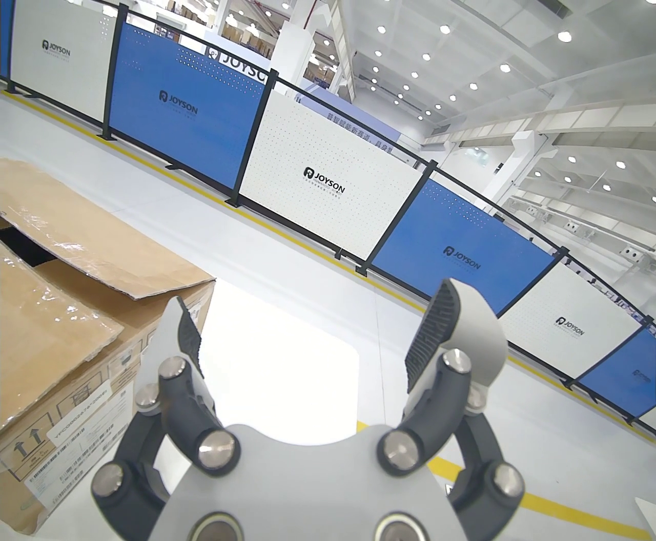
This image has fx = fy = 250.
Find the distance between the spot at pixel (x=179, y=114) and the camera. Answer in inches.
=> 84.4
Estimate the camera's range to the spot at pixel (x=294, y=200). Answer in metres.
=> 2.332
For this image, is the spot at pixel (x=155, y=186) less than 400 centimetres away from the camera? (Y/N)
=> Y
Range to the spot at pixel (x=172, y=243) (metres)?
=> 1.589
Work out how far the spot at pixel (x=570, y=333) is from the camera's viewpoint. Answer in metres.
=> 2.253
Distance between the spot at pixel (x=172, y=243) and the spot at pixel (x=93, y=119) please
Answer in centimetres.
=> 193.1
